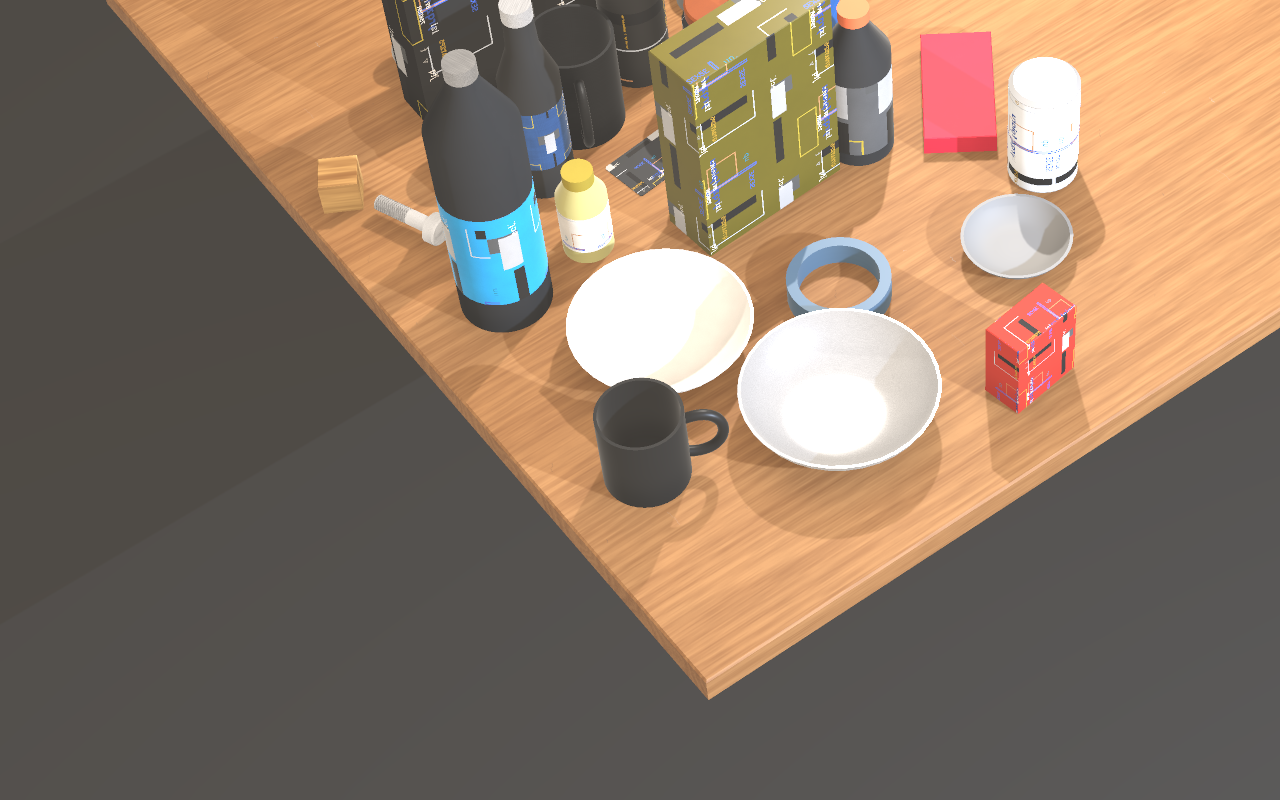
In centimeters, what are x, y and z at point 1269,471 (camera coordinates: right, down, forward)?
(71.8, 8.2, 319.8)

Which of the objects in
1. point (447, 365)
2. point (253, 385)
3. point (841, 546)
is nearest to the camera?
point (841, 546)

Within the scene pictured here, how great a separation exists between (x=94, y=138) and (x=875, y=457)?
160.9 centimetres

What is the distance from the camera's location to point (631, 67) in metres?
2.745

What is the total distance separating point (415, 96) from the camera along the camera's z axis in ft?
9.039

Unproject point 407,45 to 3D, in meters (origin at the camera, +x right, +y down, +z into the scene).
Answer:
(-0.223, -0.340, 2.689)

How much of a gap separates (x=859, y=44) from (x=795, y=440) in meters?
0.380

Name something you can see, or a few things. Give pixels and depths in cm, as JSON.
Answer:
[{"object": "can", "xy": [1043, 124], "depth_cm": 256.2}]

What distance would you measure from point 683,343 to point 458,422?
833mm

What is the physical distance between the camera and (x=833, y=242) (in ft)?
8.516

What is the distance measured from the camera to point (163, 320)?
3497mm

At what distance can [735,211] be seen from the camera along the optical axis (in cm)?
261.2

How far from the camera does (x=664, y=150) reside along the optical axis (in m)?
2.579

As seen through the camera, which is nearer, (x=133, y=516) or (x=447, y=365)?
(x=447, y=365)

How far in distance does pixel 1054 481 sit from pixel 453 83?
3.643 ft

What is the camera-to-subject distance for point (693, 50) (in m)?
2.479

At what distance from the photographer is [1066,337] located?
246.4 centimetres

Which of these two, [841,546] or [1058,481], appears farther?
[1058,481]
